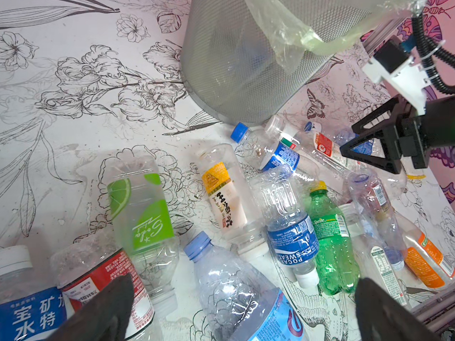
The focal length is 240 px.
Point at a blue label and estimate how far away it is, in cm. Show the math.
Pixel: (293, 241)
Endpoints: (274, 251), (315, 234)
Size in pixels = √((315 - 274)² + (251 - 234)²) = 44 px
Actual size ≈ 6.0 cm
Distance = focal length · actual size / size in pixels = 240 · 6.0 / 44 = 32.7 cm
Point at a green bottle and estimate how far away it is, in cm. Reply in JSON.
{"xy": [336, 263], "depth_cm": 33.8}
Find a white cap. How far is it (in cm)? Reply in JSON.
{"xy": [10, 259], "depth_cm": 20.5}
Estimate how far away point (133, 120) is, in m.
0.358
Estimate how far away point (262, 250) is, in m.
0.309
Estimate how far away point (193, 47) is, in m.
0.358
